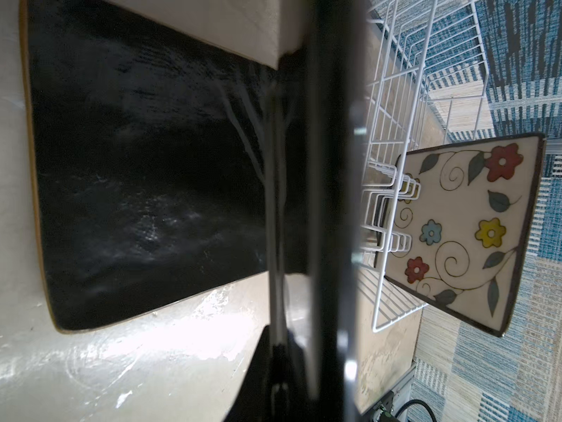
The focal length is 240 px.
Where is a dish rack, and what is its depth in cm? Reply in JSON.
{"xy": [446, 41], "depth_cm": 42.2}
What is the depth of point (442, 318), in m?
0.81
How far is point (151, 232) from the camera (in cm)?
17.8
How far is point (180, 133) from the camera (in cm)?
18.5
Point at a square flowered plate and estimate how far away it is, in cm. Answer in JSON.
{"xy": [468, 220], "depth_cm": 31.0}
